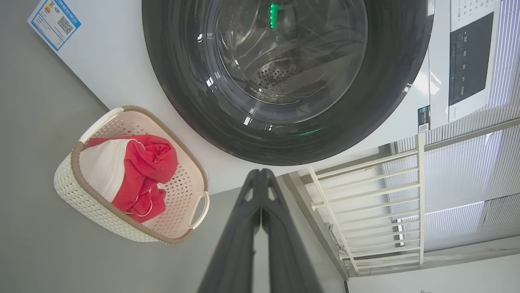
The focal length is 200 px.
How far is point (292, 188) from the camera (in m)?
1.743
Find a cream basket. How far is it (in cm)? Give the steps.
Location: (128, 120)
Edges: (103, 226), (175, 136)
Size in the image = √((175 - 103)² + (226 - 136)²) = 115 px
Real size ≈ 25.0 cm
Distance from the camera = focal length × real size / size in the image = 200 × 25.0 / 115 = 43.5 cm
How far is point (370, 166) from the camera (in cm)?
175.7
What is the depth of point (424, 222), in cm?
203.7
